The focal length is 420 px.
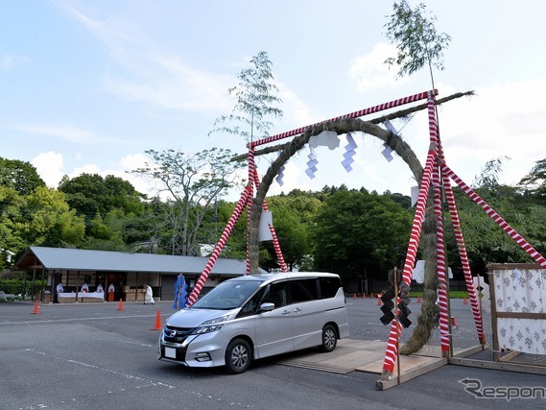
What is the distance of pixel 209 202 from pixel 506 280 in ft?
115

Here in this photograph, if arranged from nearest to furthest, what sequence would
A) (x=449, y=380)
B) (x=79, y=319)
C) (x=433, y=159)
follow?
1. (x=449, y=380)
2. (x=433, y=159)
3. (x=79, y=319)

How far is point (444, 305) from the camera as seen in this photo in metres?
8.43

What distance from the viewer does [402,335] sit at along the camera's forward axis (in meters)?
12.5

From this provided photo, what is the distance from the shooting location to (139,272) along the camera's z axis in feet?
104

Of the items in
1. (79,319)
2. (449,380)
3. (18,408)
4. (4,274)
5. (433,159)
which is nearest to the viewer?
(18,408)

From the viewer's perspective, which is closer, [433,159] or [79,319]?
[433,159]

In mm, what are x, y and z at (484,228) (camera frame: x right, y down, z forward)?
(12943, 1411, 25757)

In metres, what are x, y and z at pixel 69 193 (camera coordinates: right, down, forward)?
(-28.14, -1.60, 58.57)

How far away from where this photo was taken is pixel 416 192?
29.6 feet

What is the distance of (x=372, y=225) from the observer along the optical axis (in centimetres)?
4336

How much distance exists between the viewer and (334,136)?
10.3 metres

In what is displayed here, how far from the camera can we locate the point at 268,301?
824 centimetres

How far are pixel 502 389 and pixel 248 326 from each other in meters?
4.18

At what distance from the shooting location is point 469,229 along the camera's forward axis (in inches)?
1038

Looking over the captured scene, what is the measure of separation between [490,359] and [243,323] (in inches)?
206

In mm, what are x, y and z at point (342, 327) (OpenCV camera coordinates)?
(1592, 2830, 9707)

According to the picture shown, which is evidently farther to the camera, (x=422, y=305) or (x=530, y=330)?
(x=422, y=305)

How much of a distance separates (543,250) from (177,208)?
3413cm

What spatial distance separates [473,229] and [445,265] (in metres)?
19.7

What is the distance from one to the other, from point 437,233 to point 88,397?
22.5ft

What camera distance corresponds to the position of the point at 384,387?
6378 mm

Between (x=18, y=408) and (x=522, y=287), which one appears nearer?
(x=18, y=408)
